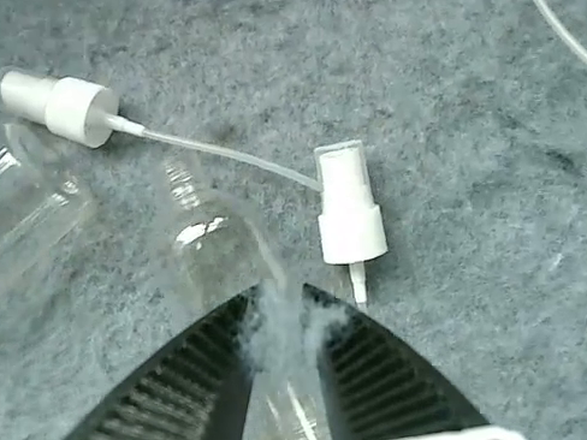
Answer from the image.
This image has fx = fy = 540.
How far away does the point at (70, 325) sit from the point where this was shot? ~0.216 meters.
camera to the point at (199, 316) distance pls ~0.212 meters.
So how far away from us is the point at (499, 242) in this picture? ~0.203 meters.
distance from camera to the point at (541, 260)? ~0.202 meters.
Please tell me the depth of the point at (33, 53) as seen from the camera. ~0.223 meters.
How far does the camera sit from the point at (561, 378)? ~0.199 meters.
